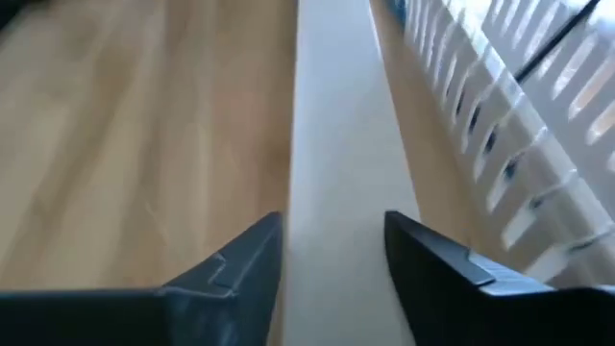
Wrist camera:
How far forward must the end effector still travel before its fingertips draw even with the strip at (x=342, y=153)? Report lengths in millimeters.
20
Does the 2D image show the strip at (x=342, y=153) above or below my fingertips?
above
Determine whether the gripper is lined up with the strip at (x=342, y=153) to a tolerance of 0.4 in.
no
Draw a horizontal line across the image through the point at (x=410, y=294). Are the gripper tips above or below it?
above
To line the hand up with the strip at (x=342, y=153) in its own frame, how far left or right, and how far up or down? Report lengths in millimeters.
right: 3, up: 21
